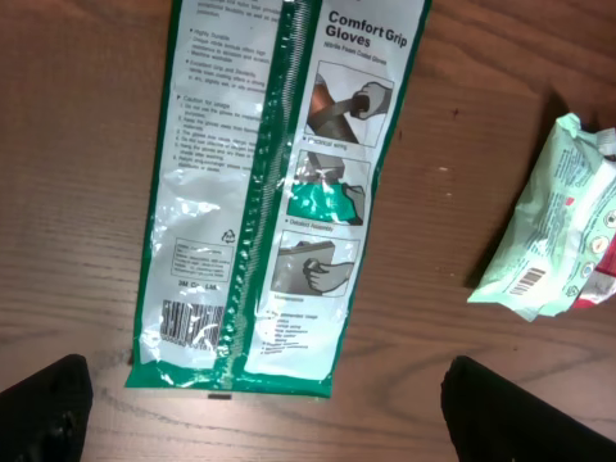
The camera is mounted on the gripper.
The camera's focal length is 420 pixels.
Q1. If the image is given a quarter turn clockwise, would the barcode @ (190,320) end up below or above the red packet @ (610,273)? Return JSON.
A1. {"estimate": "above"}

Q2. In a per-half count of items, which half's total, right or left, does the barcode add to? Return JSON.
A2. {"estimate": "left"}

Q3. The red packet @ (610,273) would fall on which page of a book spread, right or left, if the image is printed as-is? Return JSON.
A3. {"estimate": "right"}

